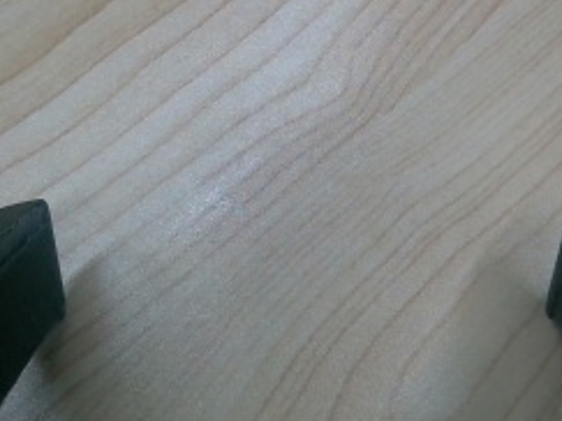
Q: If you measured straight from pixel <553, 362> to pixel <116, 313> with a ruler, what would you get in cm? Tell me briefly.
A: Looks like 8.4 cm.
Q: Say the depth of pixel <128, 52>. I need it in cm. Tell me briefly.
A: Roughly 12.0 cm from the viewpoint.
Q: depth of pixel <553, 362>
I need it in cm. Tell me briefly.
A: Close to 9.5 cm.
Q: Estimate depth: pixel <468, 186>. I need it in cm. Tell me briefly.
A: The depth is 10.9 cm.
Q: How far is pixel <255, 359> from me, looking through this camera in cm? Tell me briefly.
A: Looks like 9.3 cm.
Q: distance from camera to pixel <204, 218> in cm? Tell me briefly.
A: I'd say 10.3 cm.
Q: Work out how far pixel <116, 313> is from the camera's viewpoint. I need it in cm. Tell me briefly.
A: 9.5 cm.
